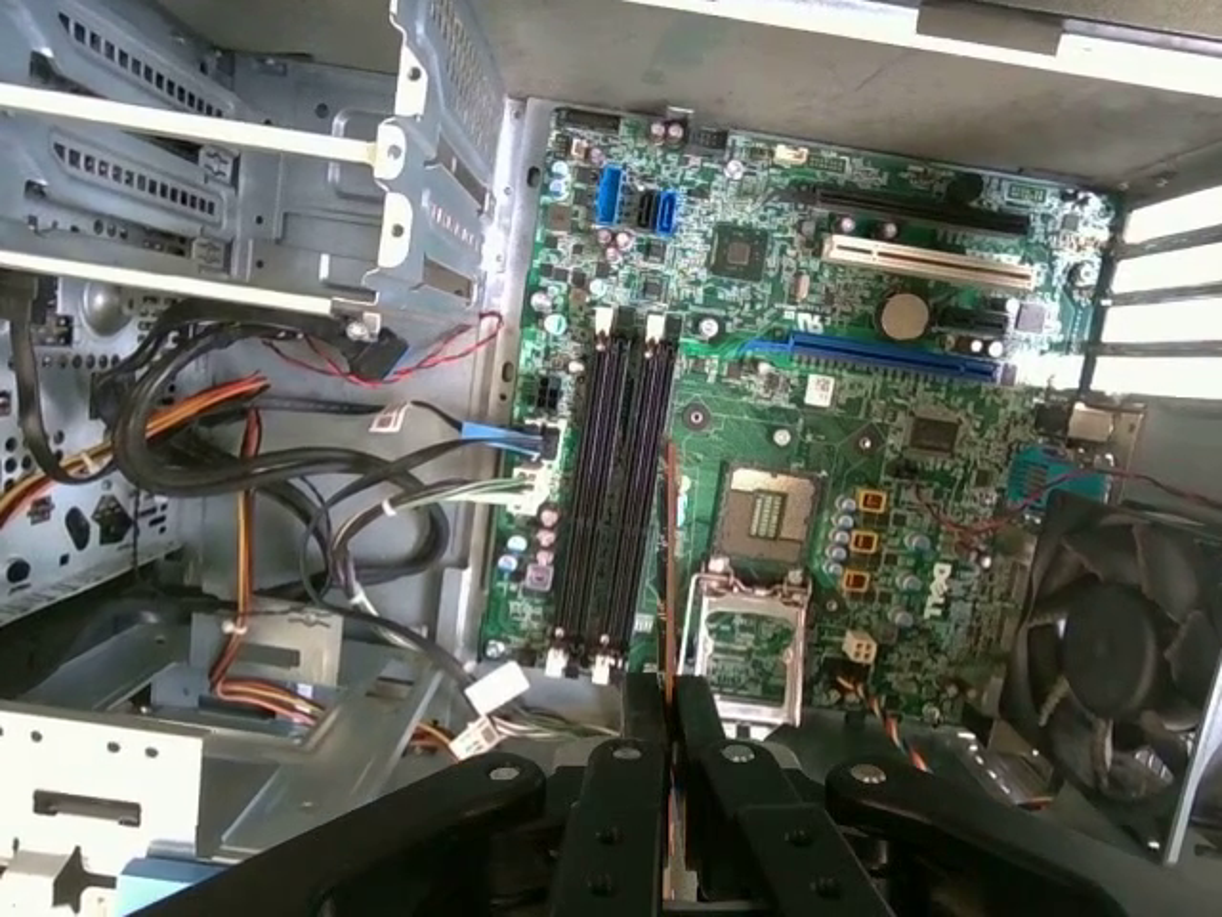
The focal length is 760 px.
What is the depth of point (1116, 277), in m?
0.318
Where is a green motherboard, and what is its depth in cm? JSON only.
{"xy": [846, 329], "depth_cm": 32.4}
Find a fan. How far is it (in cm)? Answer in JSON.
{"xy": [1114, 660], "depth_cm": 24.0}
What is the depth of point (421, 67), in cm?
17.5
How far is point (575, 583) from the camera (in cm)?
33.5
